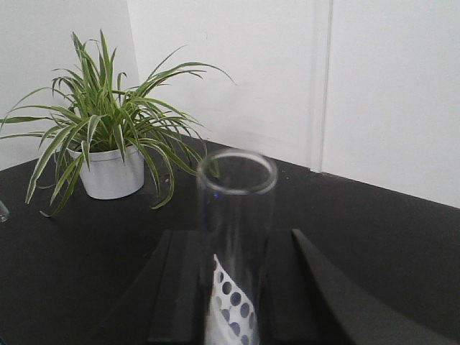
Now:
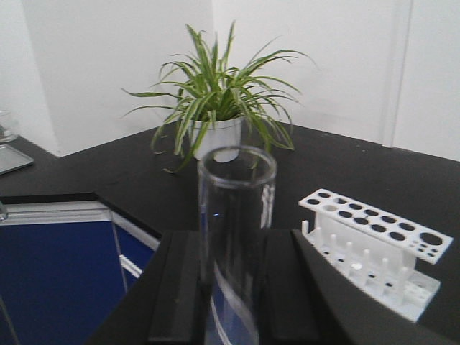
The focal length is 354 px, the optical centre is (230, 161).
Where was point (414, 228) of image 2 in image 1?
hidden
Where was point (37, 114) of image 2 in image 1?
out of view
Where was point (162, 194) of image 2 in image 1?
[21, 250]
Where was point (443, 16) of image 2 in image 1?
[366, 22]
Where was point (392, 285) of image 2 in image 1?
out of view
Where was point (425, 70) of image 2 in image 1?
[350, 85]
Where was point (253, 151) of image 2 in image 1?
moved
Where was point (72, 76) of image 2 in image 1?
out of view
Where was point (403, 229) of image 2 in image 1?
hidden
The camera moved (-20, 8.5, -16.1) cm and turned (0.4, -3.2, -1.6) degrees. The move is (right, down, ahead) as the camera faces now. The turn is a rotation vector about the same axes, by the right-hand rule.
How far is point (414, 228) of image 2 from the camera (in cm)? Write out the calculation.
Same point in image 1: hidden, so can't triangulate
Depth by eye ≈ 55.6 cm
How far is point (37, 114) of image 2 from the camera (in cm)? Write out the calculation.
Same point in image 1: out of view, so can't triangulate
Depth by eye ≈ 110.3 cm
